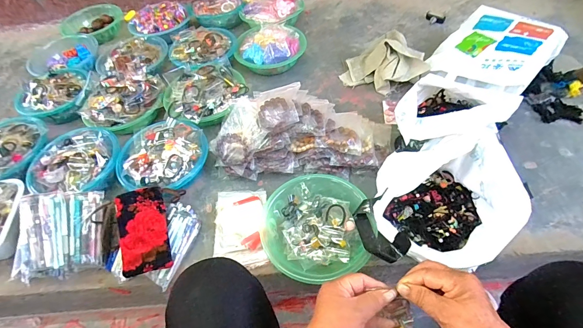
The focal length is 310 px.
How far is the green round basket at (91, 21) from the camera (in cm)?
127.3
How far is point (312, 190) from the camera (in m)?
0.625
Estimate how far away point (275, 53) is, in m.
0.992
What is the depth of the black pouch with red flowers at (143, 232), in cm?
65.5
